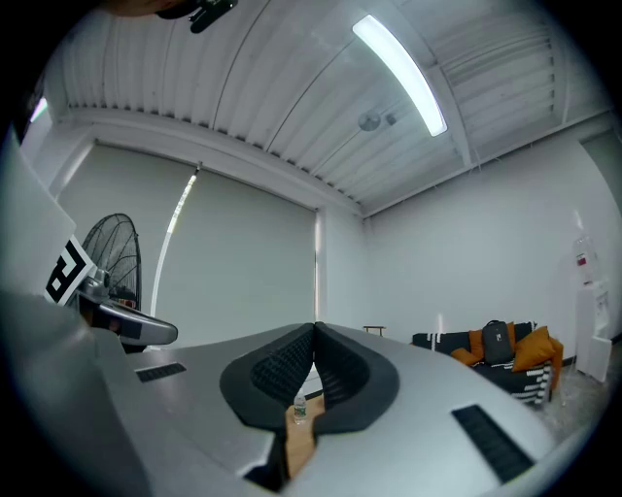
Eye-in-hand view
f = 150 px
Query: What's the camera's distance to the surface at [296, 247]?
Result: 2.26 meters.
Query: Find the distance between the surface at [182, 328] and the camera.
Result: 1.13 meters.
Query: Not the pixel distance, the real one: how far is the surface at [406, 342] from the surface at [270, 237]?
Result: 2.78 meters.
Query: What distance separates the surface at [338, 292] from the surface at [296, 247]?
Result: 0.95 meters.
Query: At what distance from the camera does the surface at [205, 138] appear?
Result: 1.42 meters.
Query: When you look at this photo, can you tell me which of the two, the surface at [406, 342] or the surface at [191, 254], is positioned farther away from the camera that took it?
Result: The surface at [406, 342].
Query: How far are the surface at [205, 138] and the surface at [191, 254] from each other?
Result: 1.53 meters.
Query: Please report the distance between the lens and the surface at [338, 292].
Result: 2.19 meters.
